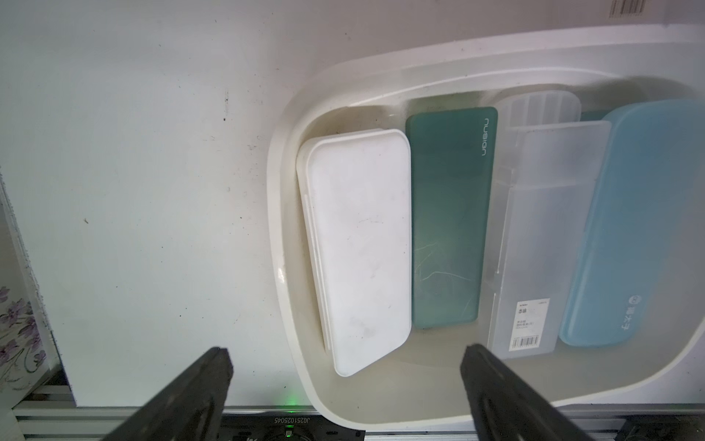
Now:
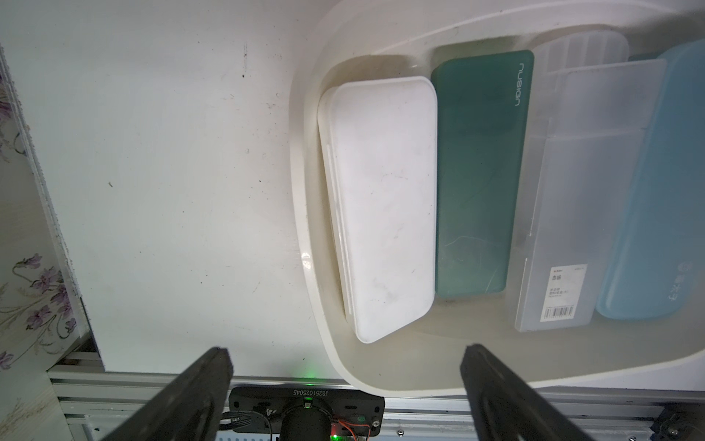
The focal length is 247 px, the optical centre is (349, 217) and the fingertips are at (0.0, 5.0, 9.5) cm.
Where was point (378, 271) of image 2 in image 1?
[356, 309]
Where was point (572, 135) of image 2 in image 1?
[532, 185]
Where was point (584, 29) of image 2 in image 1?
[542, 88]
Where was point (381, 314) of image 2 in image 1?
[359, 348]
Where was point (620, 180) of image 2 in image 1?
[576, 225]
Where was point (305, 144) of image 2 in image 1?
[283, 191]
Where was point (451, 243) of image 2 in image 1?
[426, 278]
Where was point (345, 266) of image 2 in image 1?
[324, 306]
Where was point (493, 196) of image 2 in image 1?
[464, 235]
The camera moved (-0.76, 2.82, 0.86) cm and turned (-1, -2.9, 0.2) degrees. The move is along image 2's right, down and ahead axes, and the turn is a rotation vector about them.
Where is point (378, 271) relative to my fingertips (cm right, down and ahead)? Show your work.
Match in image 1: (356, 309)
Lens distortion: small, but non-square pixels can throw off triangulation
Depth by eye ≈ 20.6 cm
Right of the camera ≈ 2.4 cm
Down from the camera ≈ 4.2 cm
Offset = (right, down, depth) - fingertips = (2.4, 4.2, 20.6) - (0.0, 5.0, 9.5) = (2.4, -0.8, 11.1) cm
Between the fingers? no
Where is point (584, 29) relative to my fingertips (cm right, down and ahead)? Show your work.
Match in image 1: (542, 88)
Lens distortion: small
Without the rotation = (542, 88) rotated by (1, 2.9, -0.2) degrees = (565, 76)
Shift in y = 76 - 29 = 47 px
Pixels from centre = 76 - 217 = -141 px
Depth = (focal length · move down - pixels from centre · move ahead) / shift = (247 · 2.82 - (-141) · 0.86) / 47 = (696.54 - (-121.26)) / 47 = 817.8 / 47 = 17.4 cm
Right of the camera ≈ 16.6 cm
Down from the camera ≈ -12.5 cm
Offset = (right, down, depth) - fingertips = (16.6, -12.5, 17.4) - (0.0, 5.0, 9.5) = (16.6, -17.5, 7.9) cm
Between the fingers? no
